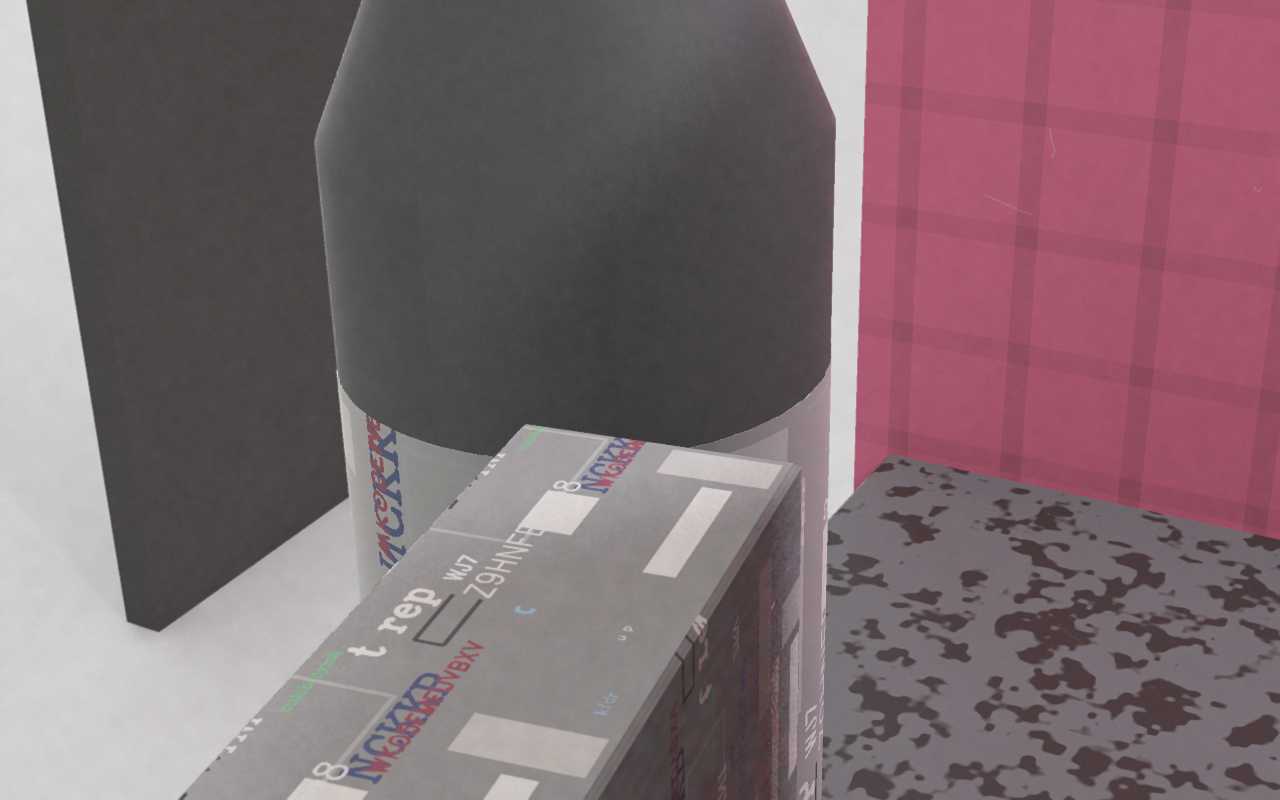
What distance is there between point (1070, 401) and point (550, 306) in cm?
32.7

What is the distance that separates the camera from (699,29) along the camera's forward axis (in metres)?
0.252

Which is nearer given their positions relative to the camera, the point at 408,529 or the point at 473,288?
the point at 473,288

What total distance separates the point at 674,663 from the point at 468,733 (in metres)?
0.022

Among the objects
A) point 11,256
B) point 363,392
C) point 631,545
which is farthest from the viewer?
point 11,256

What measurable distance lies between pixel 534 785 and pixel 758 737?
0.183 ft

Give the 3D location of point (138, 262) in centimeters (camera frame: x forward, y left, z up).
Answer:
(189.2, 49.4, 13.5)

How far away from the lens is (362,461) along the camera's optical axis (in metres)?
0.284

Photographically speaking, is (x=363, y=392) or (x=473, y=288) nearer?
(x=473, y=288)

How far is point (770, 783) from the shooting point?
225 mm

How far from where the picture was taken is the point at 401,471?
0.902 feet

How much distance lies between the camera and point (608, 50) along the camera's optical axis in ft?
0.811

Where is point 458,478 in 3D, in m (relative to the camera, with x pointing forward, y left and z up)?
(0.269, 0.025, -0.011)

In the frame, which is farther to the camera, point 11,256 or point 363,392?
point 11,256

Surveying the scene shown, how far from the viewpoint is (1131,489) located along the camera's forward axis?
21.74 inches

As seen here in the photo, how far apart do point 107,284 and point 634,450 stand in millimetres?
1721

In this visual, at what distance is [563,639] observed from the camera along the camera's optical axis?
186 mm

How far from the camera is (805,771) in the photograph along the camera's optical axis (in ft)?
1.020

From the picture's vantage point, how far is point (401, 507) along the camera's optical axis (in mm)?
278

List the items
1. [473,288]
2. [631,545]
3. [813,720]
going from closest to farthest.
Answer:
1. [631,545]
2. [473,288]
3. [813,720]

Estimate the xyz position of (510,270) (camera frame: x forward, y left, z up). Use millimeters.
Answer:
(252, 17, 17)

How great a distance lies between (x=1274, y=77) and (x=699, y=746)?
1.153ft
